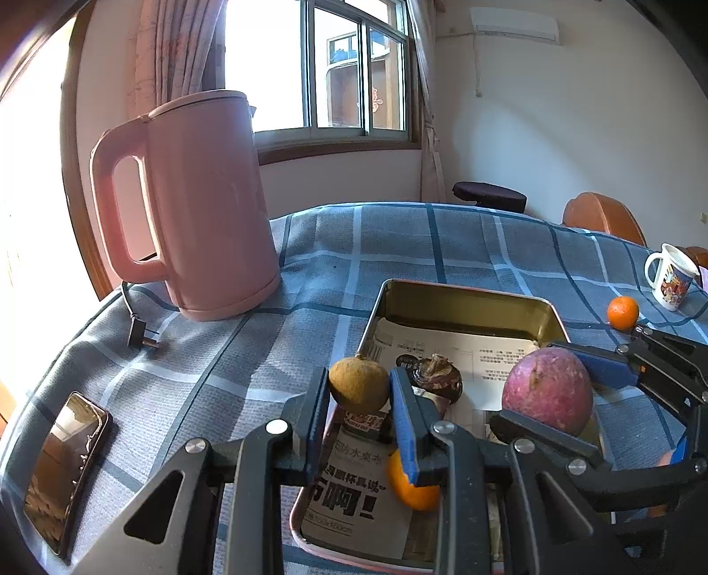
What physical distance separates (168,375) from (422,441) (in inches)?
8.49

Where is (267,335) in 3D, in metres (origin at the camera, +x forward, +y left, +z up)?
(0.236, 0.080, -0.027)

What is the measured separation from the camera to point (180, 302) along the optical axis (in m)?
0.250

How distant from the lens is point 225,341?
0.746 ft

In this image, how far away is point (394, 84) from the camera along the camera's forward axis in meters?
1.683

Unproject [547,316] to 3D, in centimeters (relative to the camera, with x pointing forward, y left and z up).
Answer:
(18.8, -16.1, -1.0)

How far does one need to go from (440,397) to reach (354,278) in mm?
187

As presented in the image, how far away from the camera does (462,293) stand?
0.212 metres

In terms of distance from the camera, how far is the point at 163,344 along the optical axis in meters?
0.223

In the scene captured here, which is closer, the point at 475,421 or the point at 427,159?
the point at 475,421

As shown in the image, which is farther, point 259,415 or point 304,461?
point 259,415

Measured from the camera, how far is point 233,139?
20.2 cm

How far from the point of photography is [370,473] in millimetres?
131

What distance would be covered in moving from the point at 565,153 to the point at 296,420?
2.688 m

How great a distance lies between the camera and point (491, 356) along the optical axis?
0.204m

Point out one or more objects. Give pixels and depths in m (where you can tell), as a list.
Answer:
- metal tray (469, 304): 0.217 m
- pink kettle (198, 198): 0.204 m
- mug (670, 277)
- phone (67, 469)
- blue checked tablecloth (398, 247): 0.338 m
- small brown fruit (358, 385): 0.105 m

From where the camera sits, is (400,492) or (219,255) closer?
(400,492)

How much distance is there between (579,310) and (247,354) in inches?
14.52
